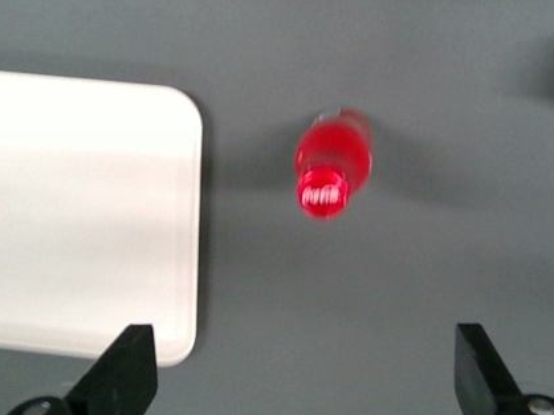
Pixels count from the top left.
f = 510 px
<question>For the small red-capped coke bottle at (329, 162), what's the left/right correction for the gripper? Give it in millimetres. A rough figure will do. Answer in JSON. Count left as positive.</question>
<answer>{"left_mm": -7}</answer>
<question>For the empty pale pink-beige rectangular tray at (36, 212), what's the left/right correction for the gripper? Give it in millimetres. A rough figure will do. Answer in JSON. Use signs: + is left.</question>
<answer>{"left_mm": 271}</answer>
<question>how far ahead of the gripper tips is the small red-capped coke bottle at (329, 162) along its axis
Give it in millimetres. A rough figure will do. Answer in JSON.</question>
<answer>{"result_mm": 138}</answer>
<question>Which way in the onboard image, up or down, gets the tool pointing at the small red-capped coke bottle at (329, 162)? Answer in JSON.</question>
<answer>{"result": "up"}</answer>
